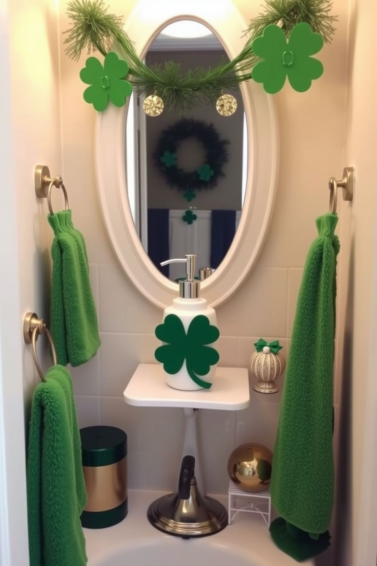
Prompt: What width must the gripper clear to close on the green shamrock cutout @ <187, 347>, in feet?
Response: 0.3 ft.

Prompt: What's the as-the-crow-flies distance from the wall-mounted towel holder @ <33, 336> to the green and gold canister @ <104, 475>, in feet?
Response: 1.0 ft.

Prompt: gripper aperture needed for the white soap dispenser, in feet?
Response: 0.3 ft.

